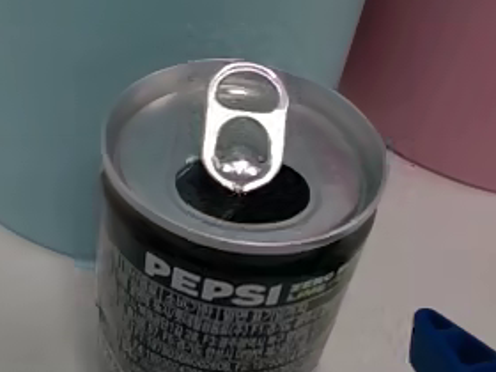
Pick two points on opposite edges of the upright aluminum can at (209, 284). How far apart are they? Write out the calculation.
True span ~ 4.8 cm
Endpoints: (98, 242), (330, 331)
Apparent span = sqrt((330 - 98)**2 + (331 - 242)**2) = 248 px
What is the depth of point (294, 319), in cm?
12.4
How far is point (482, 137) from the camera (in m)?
0.259
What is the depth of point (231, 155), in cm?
12.4
